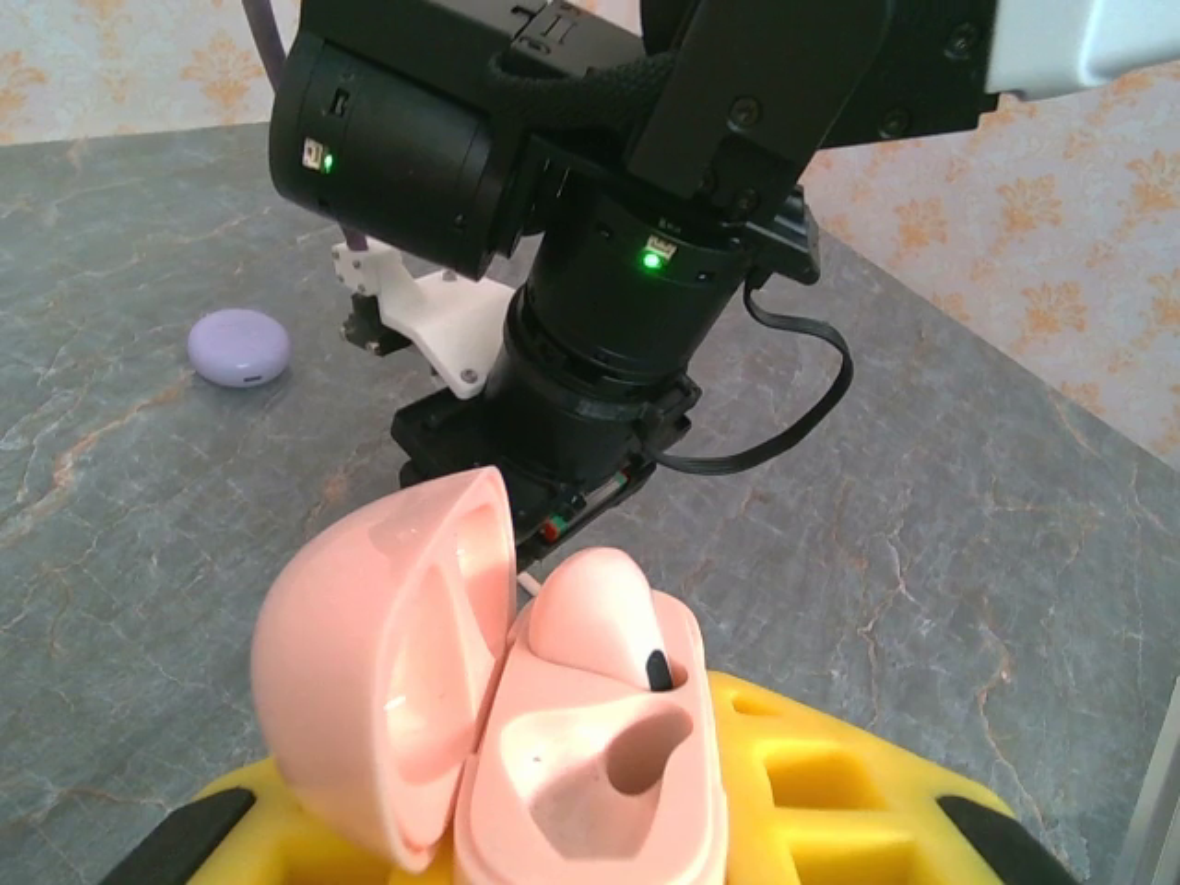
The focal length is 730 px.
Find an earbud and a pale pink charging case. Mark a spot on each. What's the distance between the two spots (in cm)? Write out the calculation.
Earbud: pixel (592, 622), depth ~ 6.8 cm
Pale pink charging case: pixel (412, 719), depth ~ 5.7 cm
Gap in the image plane ~ 1.5 cm
Depth gap = 6.8 - 5.7 = 1.1 cm
Straight-line distance = sqrt(gap in the image plane**2 + depth gap**2) = sqrt(1.5**2 + 1.1**2) = 1.9 cm
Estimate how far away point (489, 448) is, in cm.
25.0
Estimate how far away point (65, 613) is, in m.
0.276
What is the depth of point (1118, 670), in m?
0.409
